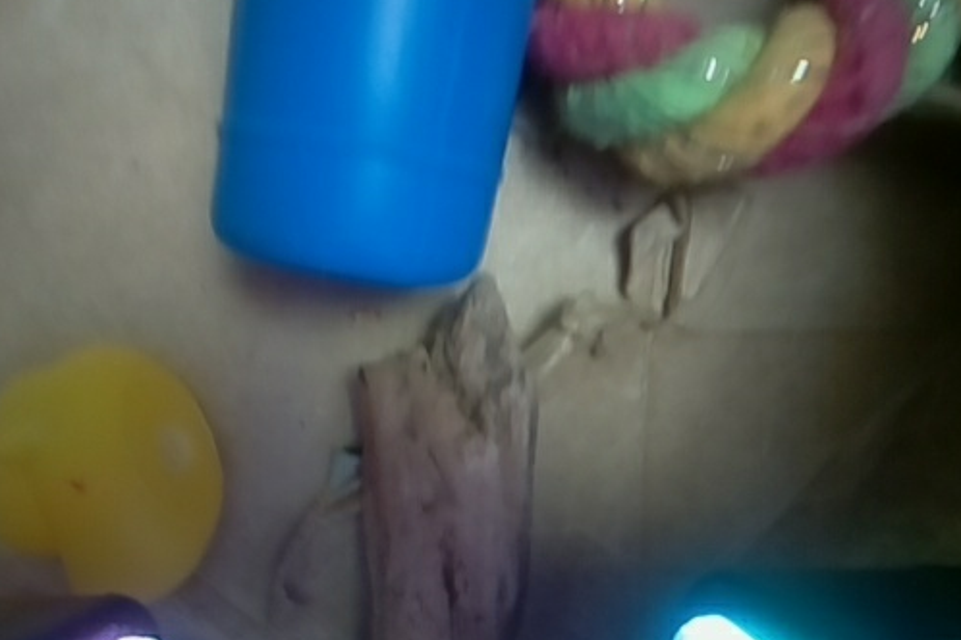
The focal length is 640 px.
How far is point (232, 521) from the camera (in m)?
0.099
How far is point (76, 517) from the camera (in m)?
0.072
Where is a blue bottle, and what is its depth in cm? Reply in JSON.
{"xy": [377, 51], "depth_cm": 6.0}
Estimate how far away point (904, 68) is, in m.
0.064
